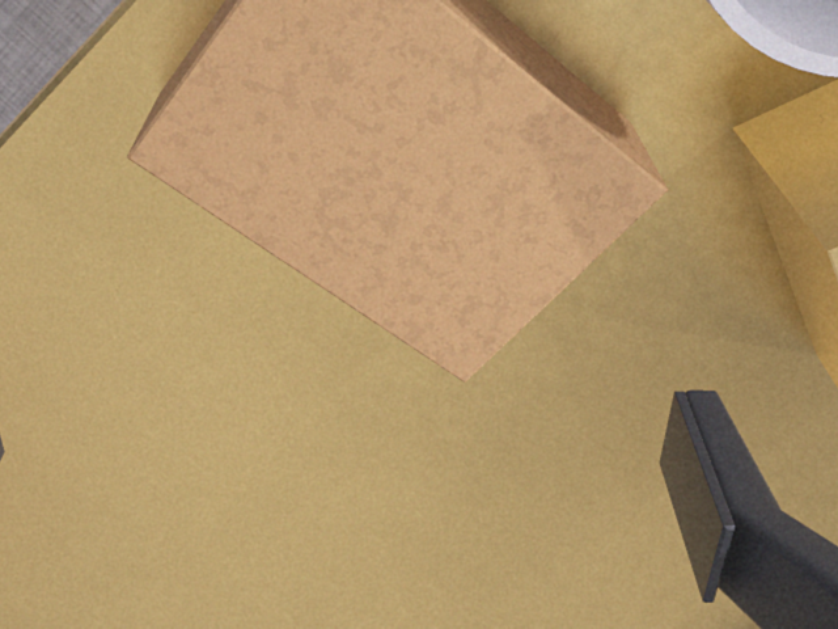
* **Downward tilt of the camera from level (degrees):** 57
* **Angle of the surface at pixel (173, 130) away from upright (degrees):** 90
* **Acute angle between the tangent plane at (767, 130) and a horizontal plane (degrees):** 90
